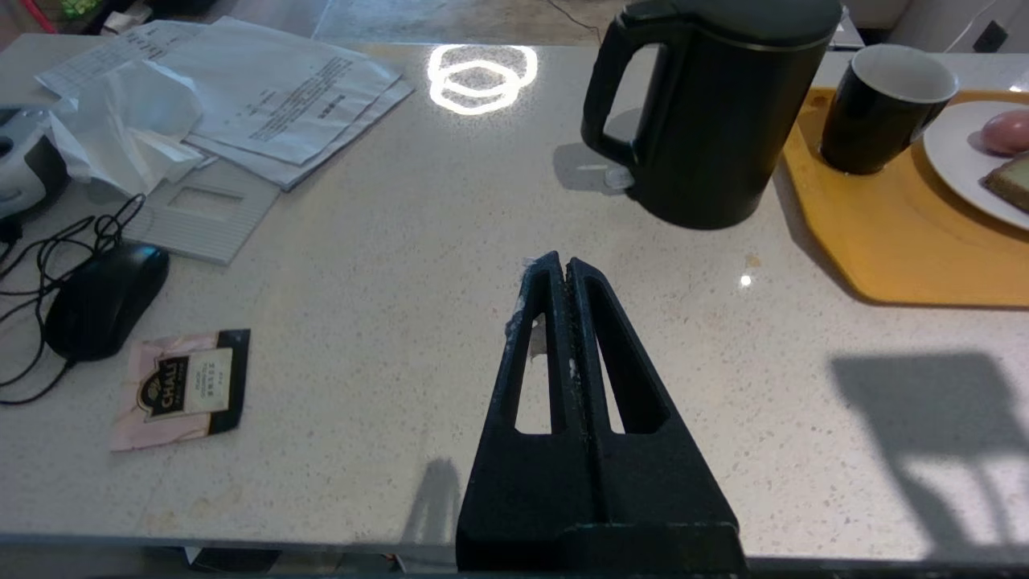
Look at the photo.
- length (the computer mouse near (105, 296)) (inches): 4.3
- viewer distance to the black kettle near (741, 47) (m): 0.348
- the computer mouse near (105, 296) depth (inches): 16.6
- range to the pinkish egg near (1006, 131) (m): 0.507
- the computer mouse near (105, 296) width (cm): 6.4
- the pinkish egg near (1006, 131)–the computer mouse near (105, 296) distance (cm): 85.4
